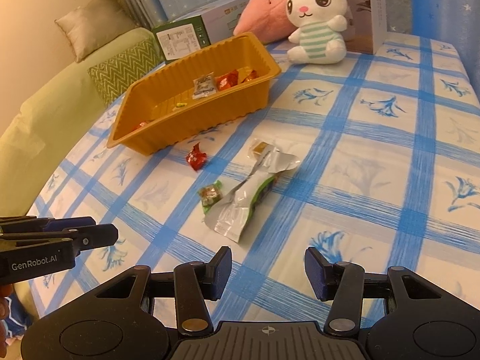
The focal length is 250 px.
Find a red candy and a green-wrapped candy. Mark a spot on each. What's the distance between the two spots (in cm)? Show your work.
Red candy: at (197, 158), depth ≈ 31.6 cm
Green-wrapped candy: at (210, 194), depth ≈ 27.1 cm
Difference across the image ≈ 5.5 cm
Depth difference = 31.6 - 27.1 = 4.5 cm
Straight-line distance = √(difference across the image² + depth difference²) = √(5.5² + 4.5²) = 7.1 cm
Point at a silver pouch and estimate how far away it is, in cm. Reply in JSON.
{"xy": [245, 200], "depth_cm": 24.9}
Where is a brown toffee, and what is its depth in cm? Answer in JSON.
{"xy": [259, 148], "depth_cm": 30.1}
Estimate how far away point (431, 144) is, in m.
0.255
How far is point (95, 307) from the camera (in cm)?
5.5
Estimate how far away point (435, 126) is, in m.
0.269
